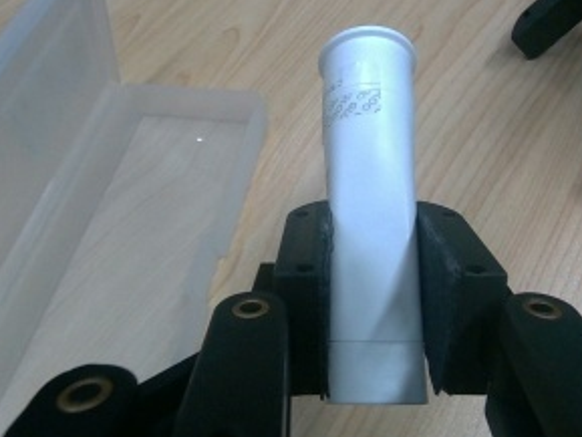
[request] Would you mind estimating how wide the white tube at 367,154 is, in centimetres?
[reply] 1.8 cm
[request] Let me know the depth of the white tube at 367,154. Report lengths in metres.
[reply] 0.097 m
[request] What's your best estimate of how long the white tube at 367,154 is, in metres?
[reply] 0.086 m
